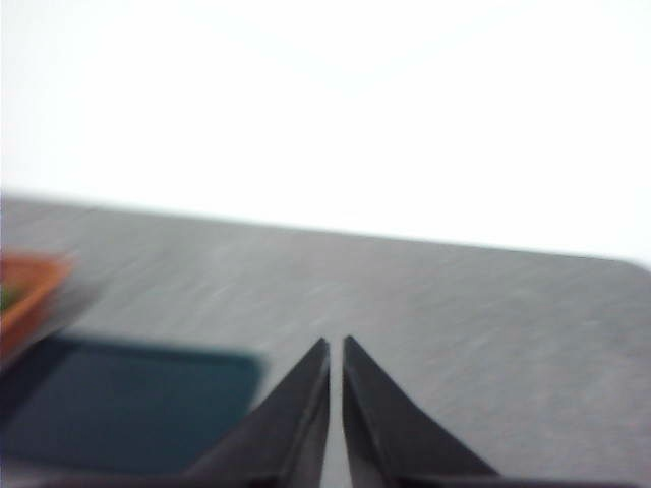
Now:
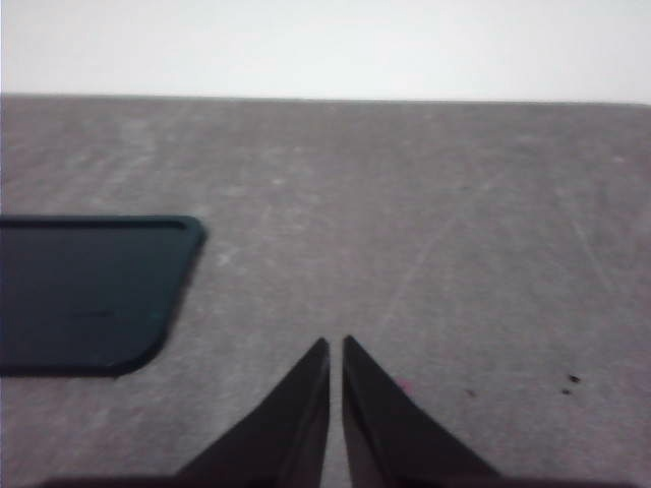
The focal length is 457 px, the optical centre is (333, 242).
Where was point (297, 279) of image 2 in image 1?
hidden
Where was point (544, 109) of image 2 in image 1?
[544, 260]
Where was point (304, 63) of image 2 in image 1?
[352, 205]
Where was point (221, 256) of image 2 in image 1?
hidden
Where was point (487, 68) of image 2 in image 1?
[498, 224]
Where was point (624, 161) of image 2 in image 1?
[596, 326]
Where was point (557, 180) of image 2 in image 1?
[537, 341]
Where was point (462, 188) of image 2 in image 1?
[461, 340]
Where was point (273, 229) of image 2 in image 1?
hidden
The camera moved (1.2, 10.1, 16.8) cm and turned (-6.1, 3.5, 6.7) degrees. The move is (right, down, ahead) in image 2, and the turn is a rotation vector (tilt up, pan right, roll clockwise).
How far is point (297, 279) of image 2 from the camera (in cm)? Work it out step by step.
Match in image 1: hidden, so can't triangulate
Depth ≈ 33.3 cm
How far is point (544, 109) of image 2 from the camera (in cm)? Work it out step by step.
Match in image 1: (544, 260)
Lens distortion: small
With the camera's turn undone = (544, 260) rotated by (6.1, -3.5, -6.7) degrees = (510, 189)
Disparity in y = 189 − 109 = 80 px
Pixels from centre = 189 − 242 = -53 px
Depth = (focal length × move down − pixels from centre × move ahead) ÷ disparity = (457 × 10.1 − (-53) × 16.8) ÷ 80 = (4615.7 − (-890.4)) ÷ 80 = 5506.1 ÷ 80 = 68.8 cm
